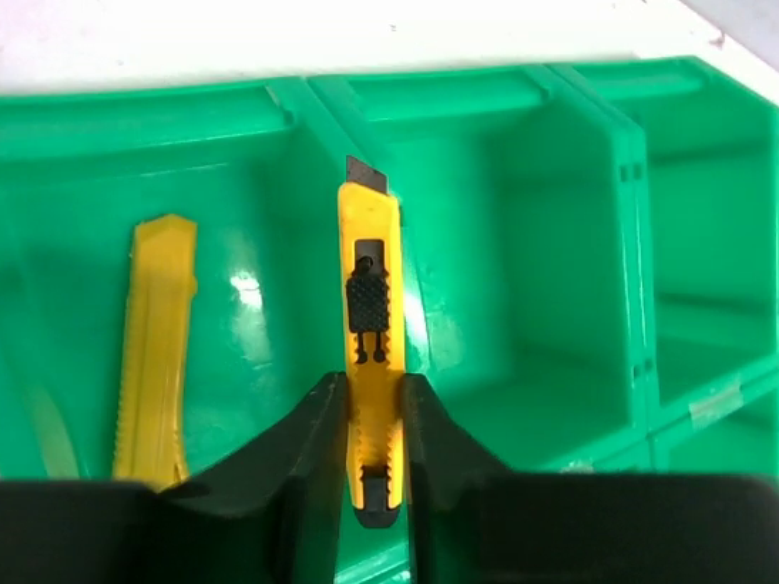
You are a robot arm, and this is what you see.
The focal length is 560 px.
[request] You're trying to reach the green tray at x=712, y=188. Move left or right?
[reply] From what I can see, right.
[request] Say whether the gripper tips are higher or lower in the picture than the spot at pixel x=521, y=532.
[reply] In the picture, the gripper tips appear higher than the spot at pixel x=521, y=532.
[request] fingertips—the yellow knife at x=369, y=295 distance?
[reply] Roughly 3.0 cm.
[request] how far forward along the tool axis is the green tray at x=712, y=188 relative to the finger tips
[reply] 17.2 cm along the approach axis.
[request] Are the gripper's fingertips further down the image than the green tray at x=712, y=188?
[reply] Yes.
